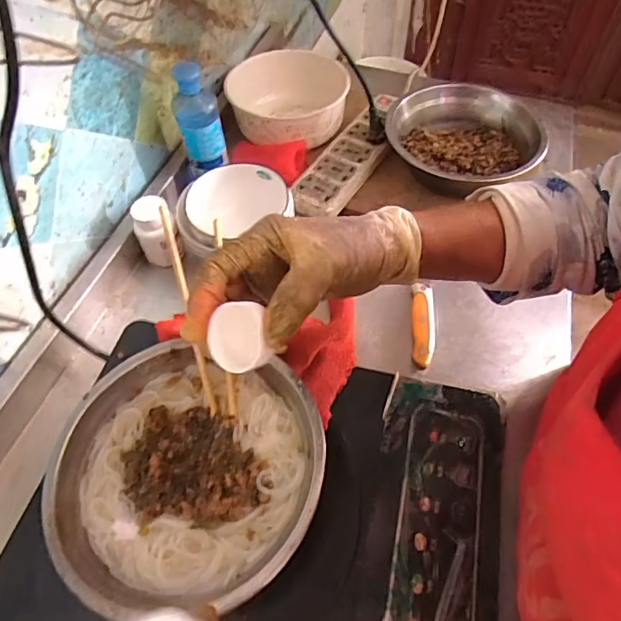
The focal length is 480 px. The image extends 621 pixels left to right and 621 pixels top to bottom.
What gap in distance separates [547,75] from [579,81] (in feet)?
0.37

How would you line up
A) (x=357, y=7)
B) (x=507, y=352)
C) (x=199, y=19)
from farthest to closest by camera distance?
(x=357, y=7), (x=199, y=19), (x=507, y=352)

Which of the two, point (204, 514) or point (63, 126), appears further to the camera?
point (63, 126)

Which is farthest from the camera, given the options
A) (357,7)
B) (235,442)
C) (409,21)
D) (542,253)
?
(409,21)

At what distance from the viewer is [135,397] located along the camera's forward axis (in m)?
0.40

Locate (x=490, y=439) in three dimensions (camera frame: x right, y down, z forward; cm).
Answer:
(15.1, 10.6, 40.7)

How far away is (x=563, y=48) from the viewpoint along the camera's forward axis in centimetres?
133.5

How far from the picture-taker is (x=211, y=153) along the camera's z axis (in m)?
0.56

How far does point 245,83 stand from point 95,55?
0.26 m

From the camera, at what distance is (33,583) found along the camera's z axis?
368 millimetres

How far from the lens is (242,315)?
0.830ft

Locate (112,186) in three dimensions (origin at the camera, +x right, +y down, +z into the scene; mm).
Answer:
(-210, -134, 518)

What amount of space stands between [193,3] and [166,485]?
52.0cm

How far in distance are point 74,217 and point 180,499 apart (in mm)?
292

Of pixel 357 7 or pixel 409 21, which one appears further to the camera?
pixel 409 21

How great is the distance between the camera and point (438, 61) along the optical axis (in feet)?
5.16

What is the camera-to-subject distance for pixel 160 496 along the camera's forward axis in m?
0.36

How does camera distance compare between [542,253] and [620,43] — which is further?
[620,43]

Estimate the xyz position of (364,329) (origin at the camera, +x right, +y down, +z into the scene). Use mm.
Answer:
(57, 17, 498)

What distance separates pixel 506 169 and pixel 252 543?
19.57 inches

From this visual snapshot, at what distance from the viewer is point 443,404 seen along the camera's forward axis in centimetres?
42.2

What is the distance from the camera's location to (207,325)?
26.1cm

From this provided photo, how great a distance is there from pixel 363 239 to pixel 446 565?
0.813 feet
